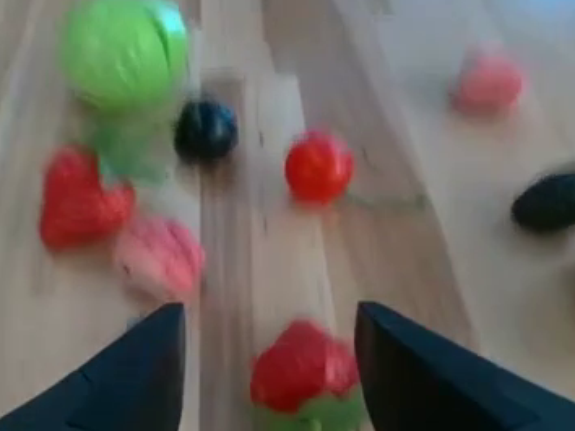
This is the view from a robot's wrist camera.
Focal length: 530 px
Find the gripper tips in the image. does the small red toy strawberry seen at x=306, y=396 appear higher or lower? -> Lower.
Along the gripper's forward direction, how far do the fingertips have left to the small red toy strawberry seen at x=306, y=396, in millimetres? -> About 11 mm.
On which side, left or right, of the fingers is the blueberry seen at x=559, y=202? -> Right.
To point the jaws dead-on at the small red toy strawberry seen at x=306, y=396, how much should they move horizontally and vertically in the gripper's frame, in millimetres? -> Right 9 mm and down 27 mm.
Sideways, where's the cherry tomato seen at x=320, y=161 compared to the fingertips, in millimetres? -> Right 22 mm.
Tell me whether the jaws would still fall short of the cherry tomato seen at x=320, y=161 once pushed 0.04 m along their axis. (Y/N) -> Y.
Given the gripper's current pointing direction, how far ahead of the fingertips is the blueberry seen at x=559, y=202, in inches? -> About 3.1 in.
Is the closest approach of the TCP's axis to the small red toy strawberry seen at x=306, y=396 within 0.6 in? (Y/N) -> N.
